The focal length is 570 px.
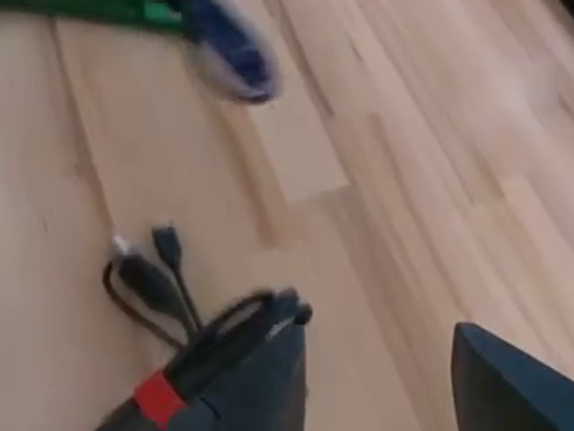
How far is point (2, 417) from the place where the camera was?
9.65 inches

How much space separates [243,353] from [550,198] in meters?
0.234

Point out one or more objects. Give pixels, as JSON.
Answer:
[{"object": "red tie", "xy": [159, 398]}, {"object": "blue cable", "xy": [227, 53]}]

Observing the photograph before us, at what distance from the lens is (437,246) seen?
0.322m

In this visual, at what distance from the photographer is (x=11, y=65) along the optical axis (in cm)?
34.7

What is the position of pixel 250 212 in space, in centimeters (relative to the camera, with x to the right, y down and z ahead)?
(-2.0, -0.2, 31.7)

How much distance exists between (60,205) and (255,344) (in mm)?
139

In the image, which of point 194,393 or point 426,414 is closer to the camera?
point 194,393

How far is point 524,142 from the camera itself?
1.234 feet

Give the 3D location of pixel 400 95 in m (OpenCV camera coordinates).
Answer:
(0.077, -0.080, 0.381)

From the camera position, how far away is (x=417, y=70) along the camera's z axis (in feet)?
1.299

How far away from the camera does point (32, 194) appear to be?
304 millimetres

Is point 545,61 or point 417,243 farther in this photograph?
point 545,61

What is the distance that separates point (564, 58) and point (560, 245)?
175 mm

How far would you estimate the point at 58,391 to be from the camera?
25.4 cm

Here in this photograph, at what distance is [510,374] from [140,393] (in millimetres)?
181

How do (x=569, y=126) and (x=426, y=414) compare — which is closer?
(x=426, y=414)

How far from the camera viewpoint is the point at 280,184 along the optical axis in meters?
0.329
